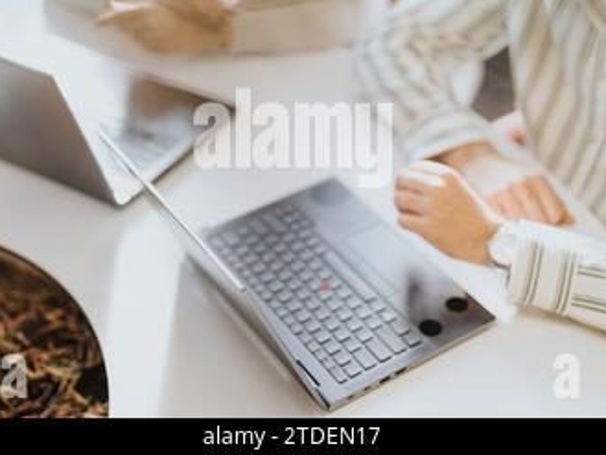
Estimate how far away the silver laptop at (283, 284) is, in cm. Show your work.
Endpoints: (98, 131), (379, 386)
True size ≈ 37.0 cm
Size in the image = √((379 - 98)² + (386 - 131)²) = 379 px
Focal length ≈ 850 px
Depth = focal length · true size / size in the image = 850 · 37.0 / 379 = 83.0 cm
